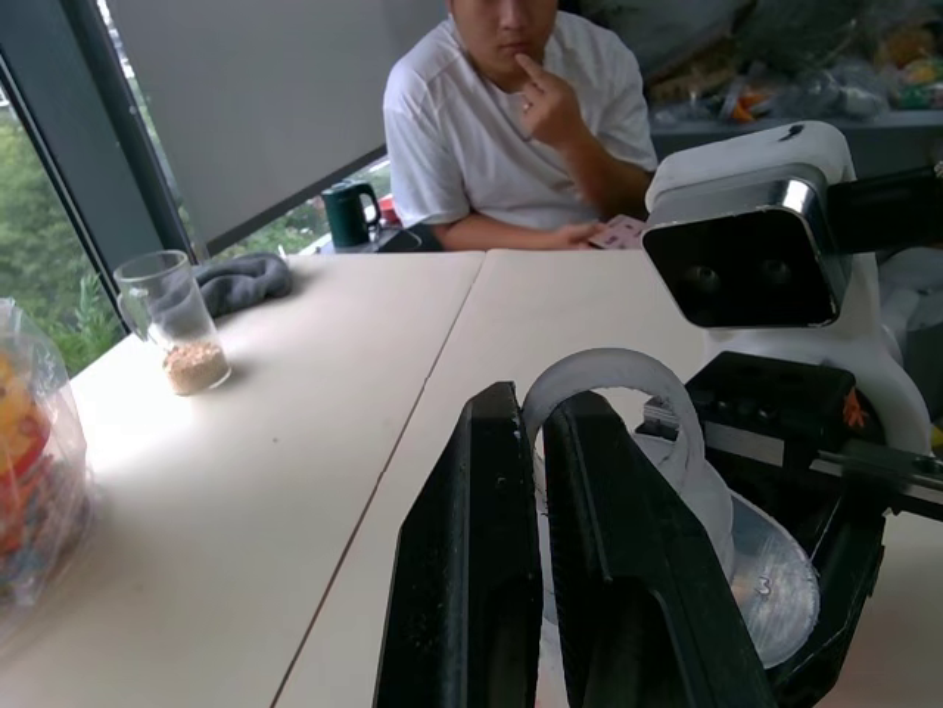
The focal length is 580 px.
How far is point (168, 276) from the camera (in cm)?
51.8
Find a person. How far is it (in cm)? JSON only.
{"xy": [507, 124], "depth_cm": 96.8}
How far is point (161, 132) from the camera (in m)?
0.98
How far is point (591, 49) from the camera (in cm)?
96.9
